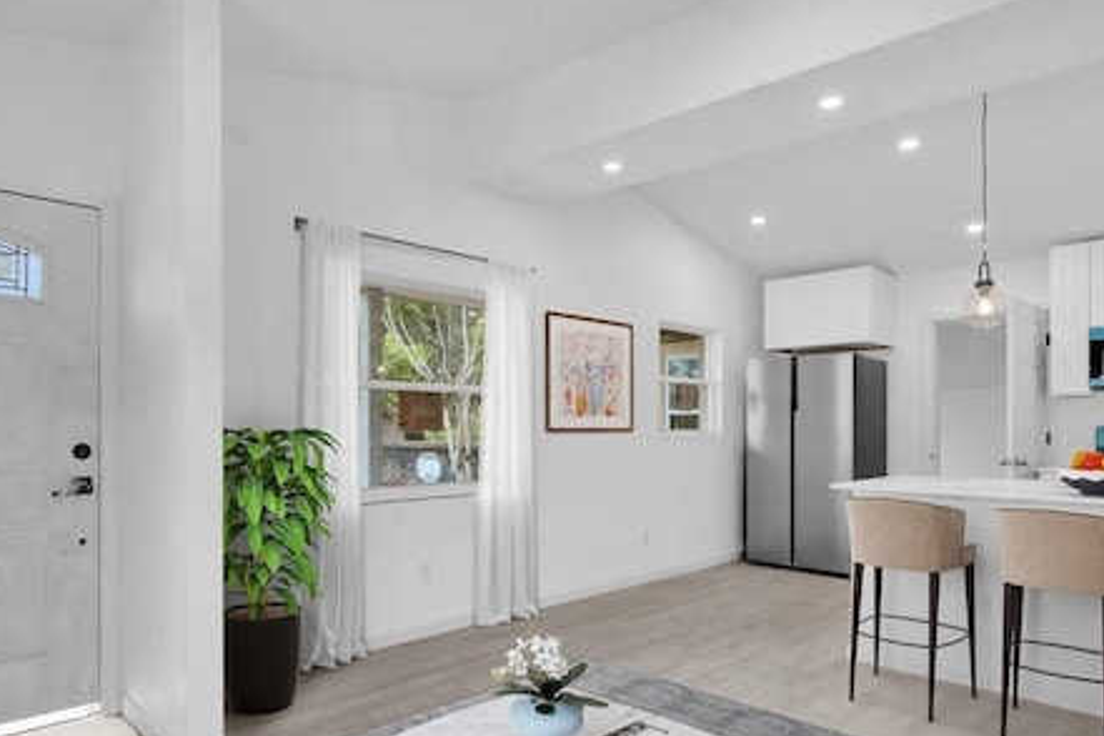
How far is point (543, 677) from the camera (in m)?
2.000
